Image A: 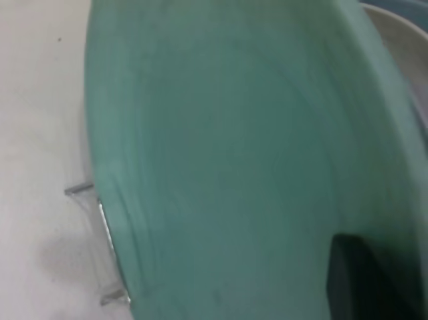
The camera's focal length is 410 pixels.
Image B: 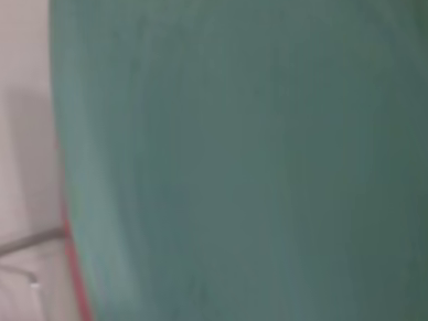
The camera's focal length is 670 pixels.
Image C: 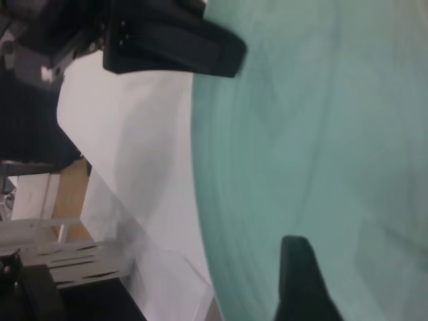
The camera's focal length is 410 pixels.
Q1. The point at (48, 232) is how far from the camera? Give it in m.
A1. 1.697 m

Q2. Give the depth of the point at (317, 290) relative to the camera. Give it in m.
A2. 0.094 m

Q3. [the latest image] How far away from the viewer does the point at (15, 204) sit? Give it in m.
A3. 2.337 m

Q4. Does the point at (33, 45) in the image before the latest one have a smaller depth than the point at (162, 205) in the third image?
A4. yes

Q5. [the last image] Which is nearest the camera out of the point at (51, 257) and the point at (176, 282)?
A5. the point at (176, 282)

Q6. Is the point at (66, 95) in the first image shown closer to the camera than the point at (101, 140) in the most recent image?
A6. yes

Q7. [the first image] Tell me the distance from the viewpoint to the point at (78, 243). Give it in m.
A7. 0.310 m

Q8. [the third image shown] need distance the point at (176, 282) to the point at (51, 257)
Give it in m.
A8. 0.496 m

